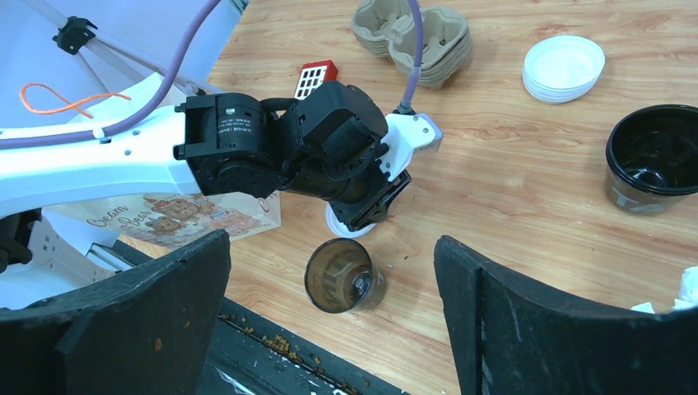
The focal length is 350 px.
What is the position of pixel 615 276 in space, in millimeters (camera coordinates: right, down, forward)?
(294, 89, 381)

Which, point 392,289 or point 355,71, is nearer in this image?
point 392,289

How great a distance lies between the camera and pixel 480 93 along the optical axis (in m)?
0.539

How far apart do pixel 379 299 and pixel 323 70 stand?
42.9cm

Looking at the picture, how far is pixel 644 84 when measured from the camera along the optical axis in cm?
44.5

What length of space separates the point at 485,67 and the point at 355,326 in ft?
1.439

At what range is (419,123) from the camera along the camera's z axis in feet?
1.223

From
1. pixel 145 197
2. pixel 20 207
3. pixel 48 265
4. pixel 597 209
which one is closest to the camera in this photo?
pixel 20 207

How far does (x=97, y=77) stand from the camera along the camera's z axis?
0.579 metres

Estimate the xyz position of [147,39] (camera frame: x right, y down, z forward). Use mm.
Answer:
(-458, -360, 810)

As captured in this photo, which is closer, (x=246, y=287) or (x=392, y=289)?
(x=392, y=289)

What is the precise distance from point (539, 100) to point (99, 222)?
0.653 metres

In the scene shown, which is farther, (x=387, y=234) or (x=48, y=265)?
(x=387, y=234)

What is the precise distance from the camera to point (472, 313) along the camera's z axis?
4.00 inches

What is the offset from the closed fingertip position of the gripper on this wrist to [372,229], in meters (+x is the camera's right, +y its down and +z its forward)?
(0.046, 0.032, 0.376)

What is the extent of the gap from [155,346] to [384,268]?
0.421 meters

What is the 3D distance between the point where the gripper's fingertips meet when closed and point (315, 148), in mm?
161

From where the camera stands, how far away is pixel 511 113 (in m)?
0.505

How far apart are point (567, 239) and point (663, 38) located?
0.302 meters

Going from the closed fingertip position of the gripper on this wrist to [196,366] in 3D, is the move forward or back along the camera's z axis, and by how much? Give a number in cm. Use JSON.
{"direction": "back", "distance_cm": 3.4}

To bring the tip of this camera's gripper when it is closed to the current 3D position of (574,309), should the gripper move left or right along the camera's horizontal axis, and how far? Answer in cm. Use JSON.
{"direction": "right", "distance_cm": 5.0}

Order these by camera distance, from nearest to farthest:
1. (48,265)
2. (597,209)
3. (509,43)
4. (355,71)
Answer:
(48,265)
(597,209)
(509,43)
(355,71)

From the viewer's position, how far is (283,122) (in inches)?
12.45

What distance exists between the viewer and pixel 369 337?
0.465m

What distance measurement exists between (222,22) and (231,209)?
0.671 m

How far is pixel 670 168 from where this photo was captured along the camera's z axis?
14.46 inches

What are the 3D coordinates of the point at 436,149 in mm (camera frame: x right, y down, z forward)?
(102, -52, 396)
